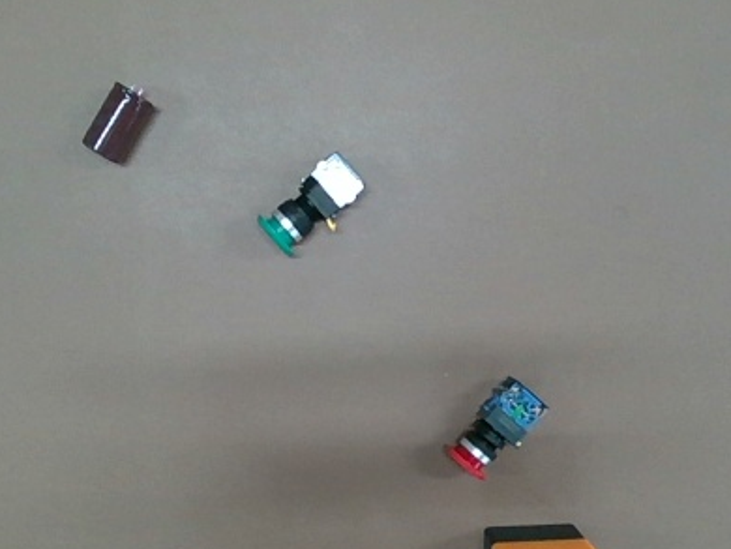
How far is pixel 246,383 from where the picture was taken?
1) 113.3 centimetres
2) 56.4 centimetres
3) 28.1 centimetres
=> 2) 56.4 centimetres
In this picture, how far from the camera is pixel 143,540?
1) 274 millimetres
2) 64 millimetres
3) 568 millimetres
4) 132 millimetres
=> 3) 568 millimetres
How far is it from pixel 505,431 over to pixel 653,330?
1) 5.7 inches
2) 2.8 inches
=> 1) 5.7 inches
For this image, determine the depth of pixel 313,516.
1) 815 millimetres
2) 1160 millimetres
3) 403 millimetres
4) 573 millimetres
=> 4) 573 millimetres
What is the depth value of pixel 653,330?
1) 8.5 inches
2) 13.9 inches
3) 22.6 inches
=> 3) 22.6 inches
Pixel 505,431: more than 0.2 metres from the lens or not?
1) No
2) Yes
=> 2) Yes
